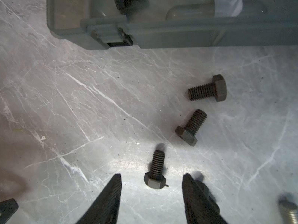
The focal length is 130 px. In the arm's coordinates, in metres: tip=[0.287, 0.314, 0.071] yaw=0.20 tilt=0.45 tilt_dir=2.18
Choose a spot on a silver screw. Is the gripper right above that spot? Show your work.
Silver screw: at (290, 211)
Where the gripper would land: (158, 155)
Offset right in the picture ≈ 0.129 m
Offset up in the picture ≈ -0.044 m
Picture right, in the arm's axes = (cos(yaw), sin(yaw)) = (cos(0.20), sin(0.20)) = (0.980, 0.199)
Picture up, in the arm's axes = (-sin(yaw), cos(yaw)) = (-0.199, 0.980)
Move = offset right × picture right + offset up × picture up = 0.129 × (0.980, 0.199) + (-0.044) × (-0.199, 0.980) = (0.135, -0.017) m
Target = tip + move = (0.287, 0.314) + (0.135, -0.017) = (0.422, 0.297) m
Length of the move = √(0.135² + (-0.017)²) = 0.136 m
Lined up (within 0.02 m)? 0.136 ≥ 0.02, so no
